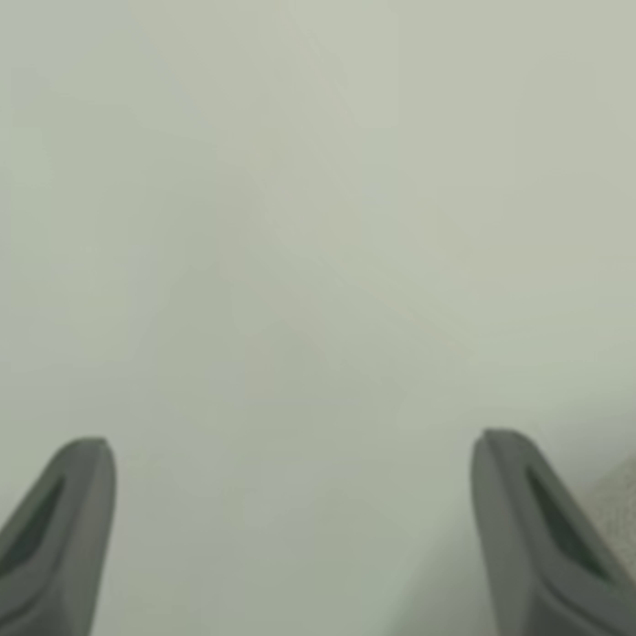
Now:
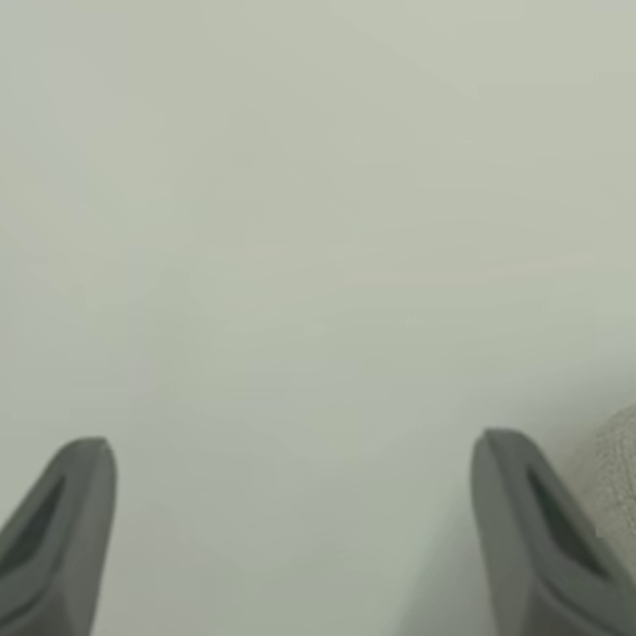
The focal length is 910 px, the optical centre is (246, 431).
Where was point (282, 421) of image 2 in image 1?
[272, 416]
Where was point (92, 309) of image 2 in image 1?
[69, 268]
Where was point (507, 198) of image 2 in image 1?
[557, 184]
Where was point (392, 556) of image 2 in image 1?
[379, 579]
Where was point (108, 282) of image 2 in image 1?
[90, 238]
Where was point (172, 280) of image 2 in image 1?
[163, 243]
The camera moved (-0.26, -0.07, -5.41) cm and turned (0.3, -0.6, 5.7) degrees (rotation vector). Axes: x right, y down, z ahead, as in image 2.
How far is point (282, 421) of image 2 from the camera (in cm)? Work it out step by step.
Same point in image 1: (272, 416)
Lens distortion: small
Without the rotation = (272, 416) rotated by (-0.3, 0.6, -5.7) degrees = (280, 418)
Parallax in y = 418 − 421 = -3 px, too small to triangulate
Depth by eye ≈ 46.6 cm
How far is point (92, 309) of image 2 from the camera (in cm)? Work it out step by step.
Same point in image 1: (69, 268)
Lens distortion: small
Without the rotation = (69, 268) rotated by (-0.3, 0.6, -5.7) degrees = (64, 291)
Parallax in x = 64 − 92 = -28 px
Pixels from centre = 64 − 246 = -182 px
Depth = (focal length × move right − pixels from centre × move ahead) ÷ parallax = (910 × (-0.26) − (-182) × (-5.41)) ÷ (-28) = (-236.6 − 984.62) ÷ (-28) = -1221.22 ÷ (-28) = 43.6 cm
